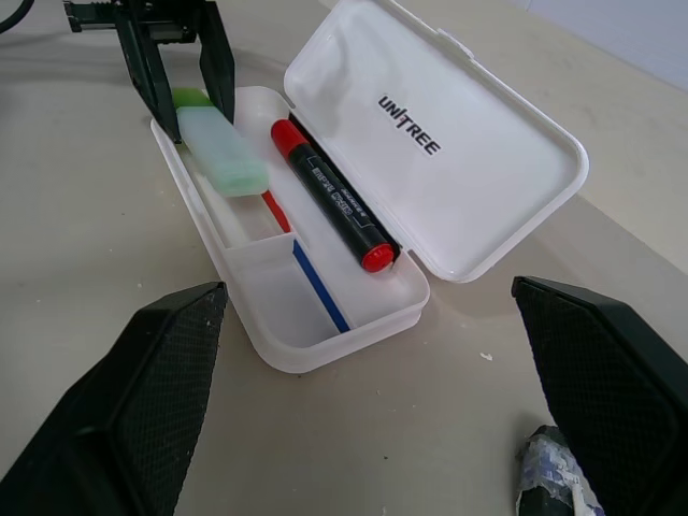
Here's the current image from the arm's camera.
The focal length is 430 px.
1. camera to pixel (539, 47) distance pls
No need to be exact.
23 in from the camera.
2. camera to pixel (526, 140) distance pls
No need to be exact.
8 in from the camera.
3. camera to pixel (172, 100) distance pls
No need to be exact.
9 in from the camera.
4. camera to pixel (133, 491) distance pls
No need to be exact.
2 in from the camera.
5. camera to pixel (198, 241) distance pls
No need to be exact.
9 in from the camera.
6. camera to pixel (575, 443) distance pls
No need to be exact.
3 in from the camera.
